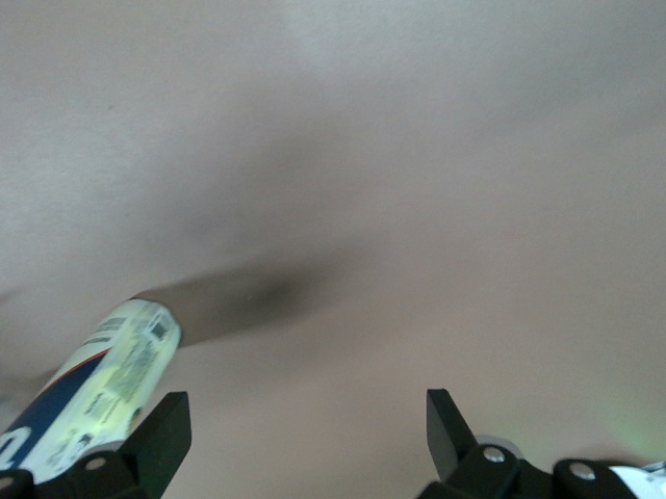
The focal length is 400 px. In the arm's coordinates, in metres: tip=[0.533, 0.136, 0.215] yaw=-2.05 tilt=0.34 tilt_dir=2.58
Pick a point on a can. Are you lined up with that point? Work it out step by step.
Can: at (86, 408)
Where the gripper would land: (327, 212)
Error right in the picture ≈ -0.167 m
Error up in the picture ≈ -0.096 m
Picture right, in the arm's axes = (cos(yaw), sin(yaw)) = (cos(-2.05), sin(-2.05)) = (-0.461, -0.887)
Picture up, in the arm's axes = (-sin(yaw), cos(yaw)) = (0.887, -0.461)
Move = error right × picture right + error up × picture up = -0.167 × (-0.461, -0.887) + (-0.096) × (0.887, -0.461) = (-0.008, 0.192) m
Goal = tip + move = (0.533, 0.136) + (-0.008, 0.192) = (0.525, 0.328) m
Length of the move = √((-0.008)² + 0.192²) = 0.192 m
Lined up (within 0.02 m)? 0.192 ≥ 0.02, so no
